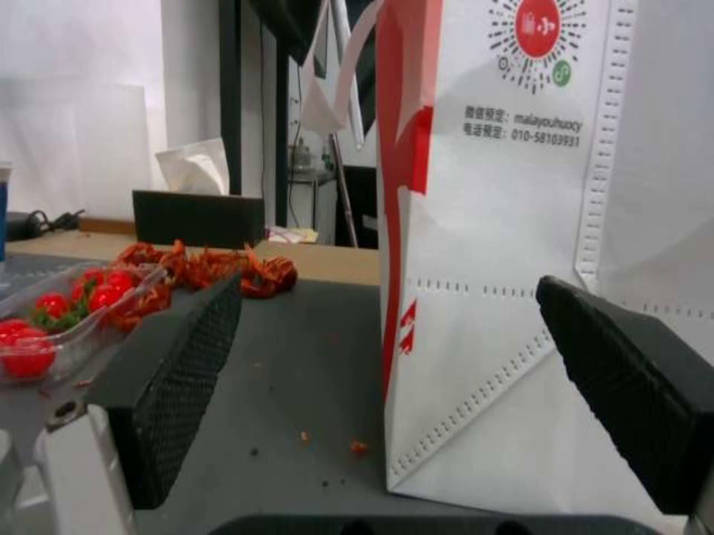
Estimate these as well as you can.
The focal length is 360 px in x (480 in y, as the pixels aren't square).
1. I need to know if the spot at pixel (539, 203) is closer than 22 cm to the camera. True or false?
true
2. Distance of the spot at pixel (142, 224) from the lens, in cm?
70.2
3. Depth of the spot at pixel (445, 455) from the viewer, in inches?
7.9
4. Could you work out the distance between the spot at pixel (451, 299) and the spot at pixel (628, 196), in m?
0.091
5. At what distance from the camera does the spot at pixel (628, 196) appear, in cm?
17.3
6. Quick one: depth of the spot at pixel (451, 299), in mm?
185
